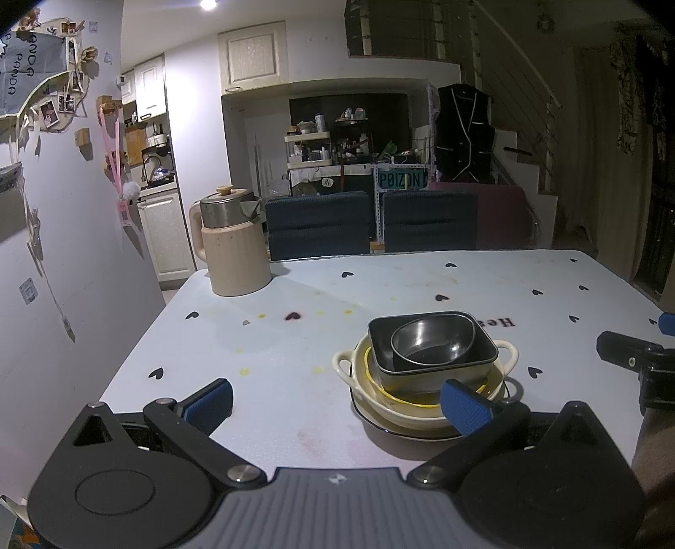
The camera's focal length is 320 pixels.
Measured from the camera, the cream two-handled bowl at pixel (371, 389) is 35 cm away.
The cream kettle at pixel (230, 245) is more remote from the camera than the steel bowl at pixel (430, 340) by 25 cm.
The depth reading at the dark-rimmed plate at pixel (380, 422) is 33 cm.
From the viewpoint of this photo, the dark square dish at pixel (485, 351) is 33 cm away.
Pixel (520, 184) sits 205 cm from the camera.
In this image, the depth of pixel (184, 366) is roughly 48 cm.
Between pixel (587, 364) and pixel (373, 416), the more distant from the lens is pixel (587, 364).
